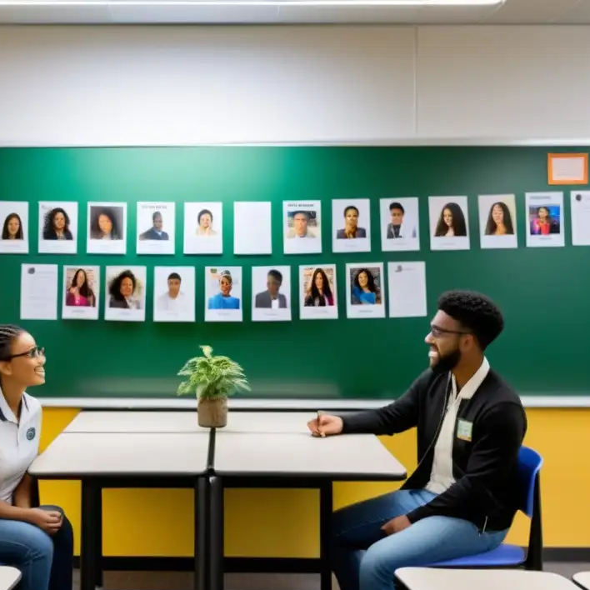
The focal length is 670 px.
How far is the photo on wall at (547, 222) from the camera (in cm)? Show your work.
Edge pixels: (545, 192), (545, 246)
Real span ~ 29.3 cm
Span in the image = 246 - 192 = 54 px
Depth = focal length * real span / span in the image = 670 * 29.3 / 54 = 363.5 cm
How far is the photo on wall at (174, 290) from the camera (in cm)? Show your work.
Edge pixels: (174, 266), (174, 321)
Real span ~ 29.7 cm
Span in the image = 321 - 266 = 55 px
Depth = focal length * real span / span in the image = 670 * 29.7 / 55 = 361.8 cm
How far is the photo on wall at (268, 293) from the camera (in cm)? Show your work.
Edge pixels: (271, 266), (271, 321)
Real span ~ 29.5 cm
Span in the image = 321 - 266 = 55 px
Depth = focal length * real span / span in the image = 670 * 29.5 / 55 = 359.4 cm
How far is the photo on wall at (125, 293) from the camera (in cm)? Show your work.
Edge pixels: (125, 266), (125, 321)
Real span ~ 29.7 cm
Span in the image = 321 - 266 = 55 px
Depth = focal length * real span / span in the image = 670 * 29.7 / 55 = 361.8 cm
